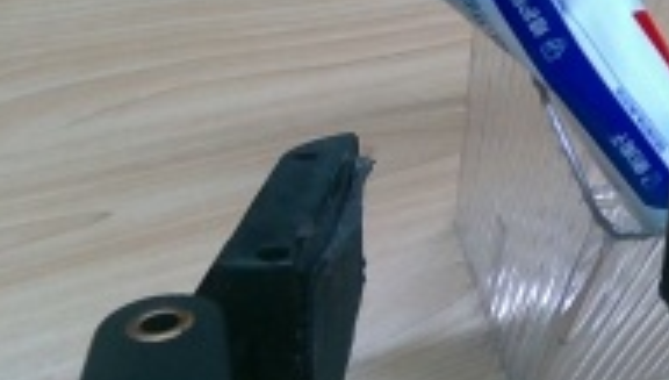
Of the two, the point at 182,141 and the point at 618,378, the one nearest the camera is the point at 618,378.
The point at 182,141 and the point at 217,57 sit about 4.7 cm from each other.
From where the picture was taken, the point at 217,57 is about 32.8 cm away.
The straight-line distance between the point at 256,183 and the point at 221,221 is 2.0 cm.
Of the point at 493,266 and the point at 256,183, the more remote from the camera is the point at 256,183.
